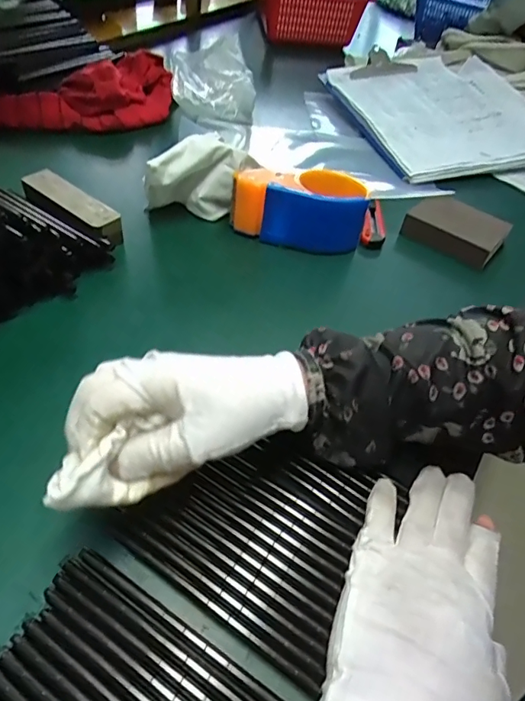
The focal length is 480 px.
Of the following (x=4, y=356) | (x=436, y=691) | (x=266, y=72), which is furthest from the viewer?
(x=266, y=72)

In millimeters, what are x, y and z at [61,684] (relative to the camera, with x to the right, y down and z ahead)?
(-97, 161, 232)

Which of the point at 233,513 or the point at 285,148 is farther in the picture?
the point at 285,148

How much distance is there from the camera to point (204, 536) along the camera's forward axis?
28.6 cm

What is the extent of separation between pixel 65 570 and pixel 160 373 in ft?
0.409

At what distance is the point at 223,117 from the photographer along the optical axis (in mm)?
709

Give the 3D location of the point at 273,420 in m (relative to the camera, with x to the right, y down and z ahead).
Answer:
(0.006, 0.038, 0.265)

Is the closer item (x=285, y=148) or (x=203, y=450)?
(x=203, y=450)

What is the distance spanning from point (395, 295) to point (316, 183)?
0.497 ft

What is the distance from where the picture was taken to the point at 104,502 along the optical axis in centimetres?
24.2

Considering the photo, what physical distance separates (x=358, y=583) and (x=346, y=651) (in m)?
0.035

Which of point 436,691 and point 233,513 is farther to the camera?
point 233,513

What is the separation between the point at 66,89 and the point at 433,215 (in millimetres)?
502

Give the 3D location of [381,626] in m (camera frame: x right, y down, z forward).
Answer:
(0.057, 0.133, 0.233)

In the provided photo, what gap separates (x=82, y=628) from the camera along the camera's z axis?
0.249m

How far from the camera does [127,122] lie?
65.1 cm

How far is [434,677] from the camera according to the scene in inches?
8.37

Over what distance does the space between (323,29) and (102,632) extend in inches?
43.07

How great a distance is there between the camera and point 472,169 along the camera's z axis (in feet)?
2.168

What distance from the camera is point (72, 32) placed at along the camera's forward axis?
0.762 meters

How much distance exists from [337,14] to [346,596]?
3.422 feet

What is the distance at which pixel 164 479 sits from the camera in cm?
26.5

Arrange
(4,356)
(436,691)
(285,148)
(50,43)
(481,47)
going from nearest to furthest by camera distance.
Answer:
(436,691) → (4,356) → (285,148) → (50,43) → (481,47)
